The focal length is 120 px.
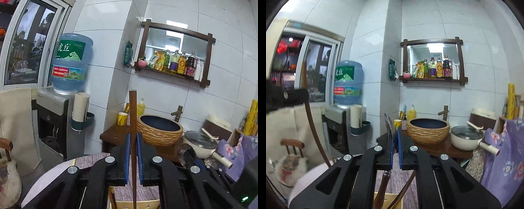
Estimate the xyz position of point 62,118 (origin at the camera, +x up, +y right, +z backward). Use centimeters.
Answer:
(-8.5, -40.5, -66.1)

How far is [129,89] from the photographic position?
122.8cm

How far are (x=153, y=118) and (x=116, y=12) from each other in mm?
970

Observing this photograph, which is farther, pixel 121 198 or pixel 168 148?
pixel 168 148

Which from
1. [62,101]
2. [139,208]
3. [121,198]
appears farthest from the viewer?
[62,101]

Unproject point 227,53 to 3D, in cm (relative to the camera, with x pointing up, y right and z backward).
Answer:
(54.7, 102.5, -87.7)

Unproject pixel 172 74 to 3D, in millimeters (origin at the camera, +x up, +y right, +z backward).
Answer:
(270, 379, -1005)

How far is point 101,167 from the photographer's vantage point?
6.9 centimetres

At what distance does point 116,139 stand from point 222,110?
1073 millimetres

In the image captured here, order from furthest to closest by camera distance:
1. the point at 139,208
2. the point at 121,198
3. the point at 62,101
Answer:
the point at 62,101 > the point at 121,198 > the point at 139,208

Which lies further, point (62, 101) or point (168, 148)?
point (168, 148)

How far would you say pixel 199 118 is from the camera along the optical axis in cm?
106.9

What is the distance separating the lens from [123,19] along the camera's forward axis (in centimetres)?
74.9

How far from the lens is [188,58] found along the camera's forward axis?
3.066ft

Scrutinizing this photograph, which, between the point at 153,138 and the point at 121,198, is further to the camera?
the point at 153,138

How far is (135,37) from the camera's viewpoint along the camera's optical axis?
102.0 centimetres

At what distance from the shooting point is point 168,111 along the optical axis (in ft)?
3.758

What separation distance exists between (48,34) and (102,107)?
745 mm

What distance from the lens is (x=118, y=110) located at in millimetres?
1113

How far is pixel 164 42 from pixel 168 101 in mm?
598

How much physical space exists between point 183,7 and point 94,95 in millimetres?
1324

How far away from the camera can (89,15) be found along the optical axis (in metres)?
0.817

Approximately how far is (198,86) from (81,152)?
1.253 m
